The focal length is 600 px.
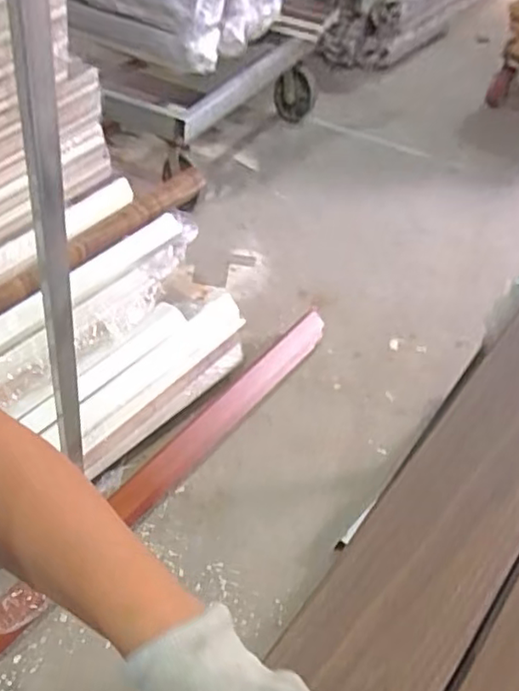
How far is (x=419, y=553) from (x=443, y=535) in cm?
2.2

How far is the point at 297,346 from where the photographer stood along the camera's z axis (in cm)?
200.3

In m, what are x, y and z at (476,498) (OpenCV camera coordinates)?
(0.130, 0.100, 0.397)

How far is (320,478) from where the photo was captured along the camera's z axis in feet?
5.83

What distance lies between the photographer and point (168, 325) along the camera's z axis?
1.72m

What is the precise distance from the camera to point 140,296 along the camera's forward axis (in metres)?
1.71

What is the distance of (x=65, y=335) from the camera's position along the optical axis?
3.990ft

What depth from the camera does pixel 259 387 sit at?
190.4cm

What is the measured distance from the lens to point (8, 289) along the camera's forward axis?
59.66 inches

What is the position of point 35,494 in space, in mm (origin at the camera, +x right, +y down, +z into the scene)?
(-113, 74, 284)

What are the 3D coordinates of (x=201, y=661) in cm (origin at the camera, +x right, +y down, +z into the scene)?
(-2.1, 13.0, 22.5)

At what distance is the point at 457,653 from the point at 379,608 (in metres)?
0.04

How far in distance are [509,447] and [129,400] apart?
4.133 feet

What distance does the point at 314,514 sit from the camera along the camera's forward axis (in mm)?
1703

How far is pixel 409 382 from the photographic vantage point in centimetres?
215.7
